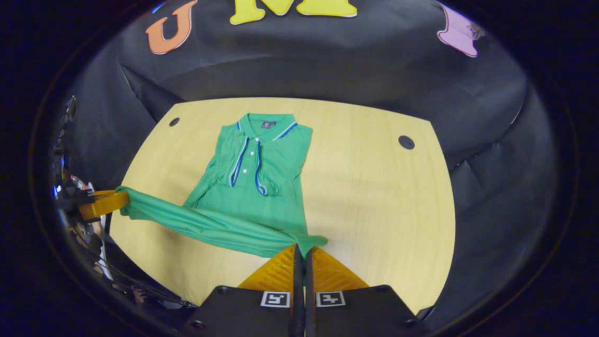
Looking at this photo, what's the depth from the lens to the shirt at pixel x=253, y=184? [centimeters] Depth: 36 cm.
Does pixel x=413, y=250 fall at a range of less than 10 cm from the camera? no
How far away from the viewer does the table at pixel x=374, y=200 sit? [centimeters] Looks like 34 cm.
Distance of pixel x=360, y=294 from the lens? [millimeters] I'd say 59 mm.
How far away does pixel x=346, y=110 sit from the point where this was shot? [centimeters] Looks like 51 cm.
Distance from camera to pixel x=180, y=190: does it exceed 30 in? no
